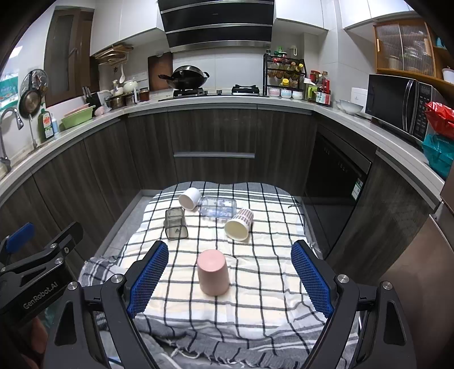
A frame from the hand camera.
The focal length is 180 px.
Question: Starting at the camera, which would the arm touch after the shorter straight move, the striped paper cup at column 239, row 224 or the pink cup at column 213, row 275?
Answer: The pink cup.

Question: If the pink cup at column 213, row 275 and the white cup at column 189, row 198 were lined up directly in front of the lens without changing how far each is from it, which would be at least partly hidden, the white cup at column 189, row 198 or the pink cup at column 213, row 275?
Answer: The white cup.

